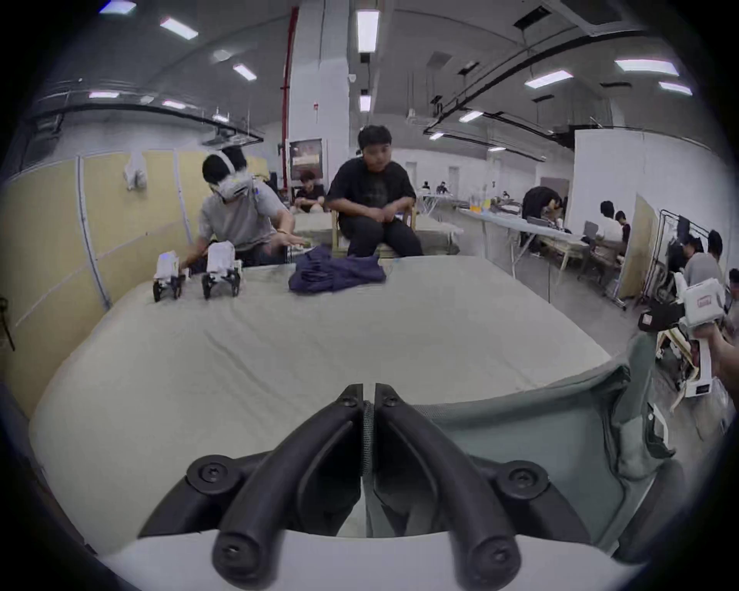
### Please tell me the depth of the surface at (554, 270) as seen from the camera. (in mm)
2447 millimetres

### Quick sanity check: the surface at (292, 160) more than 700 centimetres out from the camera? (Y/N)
N

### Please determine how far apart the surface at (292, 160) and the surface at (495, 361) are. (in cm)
386.7 centimetres

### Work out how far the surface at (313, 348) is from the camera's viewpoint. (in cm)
47.5 centimetres

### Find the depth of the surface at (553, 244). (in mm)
2587 millimetres

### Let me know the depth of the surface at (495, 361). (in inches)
16.6 inches

